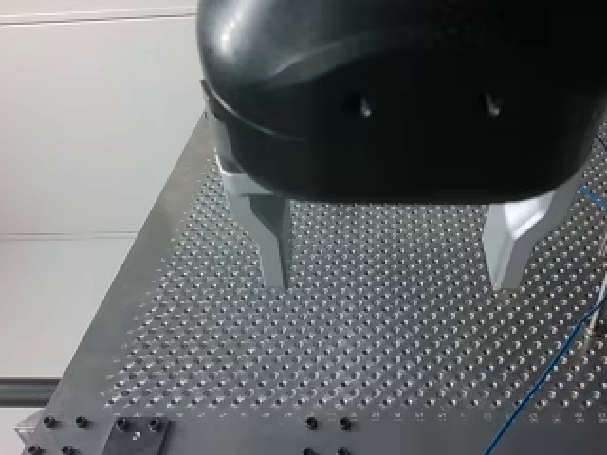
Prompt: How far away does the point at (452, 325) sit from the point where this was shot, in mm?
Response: 592 millimetres.

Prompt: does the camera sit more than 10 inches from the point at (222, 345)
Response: Yes.

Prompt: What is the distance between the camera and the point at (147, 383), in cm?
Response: 57.3 centimetres.

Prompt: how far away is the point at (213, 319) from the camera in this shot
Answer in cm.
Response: 63.7 centimetres.

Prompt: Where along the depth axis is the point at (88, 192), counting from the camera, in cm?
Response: 184.8 centimetres.

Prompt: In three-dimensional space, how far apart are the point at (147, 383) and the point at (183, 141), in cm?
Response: 122.9 centimetres.

